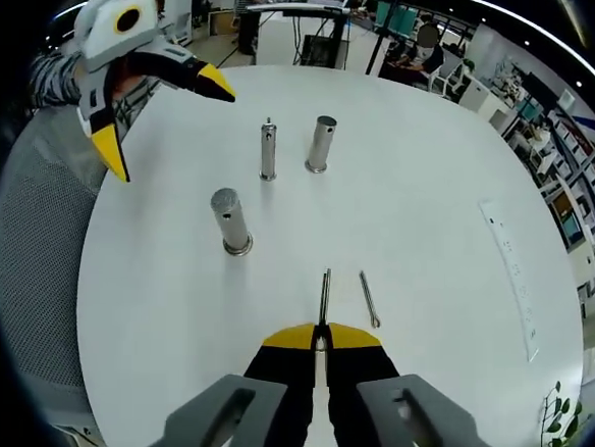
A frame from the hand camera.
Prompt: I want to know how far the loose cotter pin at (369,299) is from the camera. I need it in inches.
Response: roughly 6.8 inches

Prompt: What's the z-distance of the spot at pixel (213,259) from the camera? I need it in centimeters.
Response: roughly 17.7 centimeters

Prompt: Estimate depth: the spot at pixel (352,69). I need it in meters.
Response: roughly 1.574 meters

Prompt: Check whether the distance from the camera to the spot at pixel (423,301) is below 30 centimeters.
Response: yes

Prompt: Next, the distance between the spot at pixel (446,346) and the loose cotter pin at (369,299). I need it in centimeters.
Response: roughly 10.6 centimeters

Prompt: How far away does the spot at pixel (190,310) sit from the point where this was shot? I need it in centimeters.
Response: roughly 15.1 centimeters

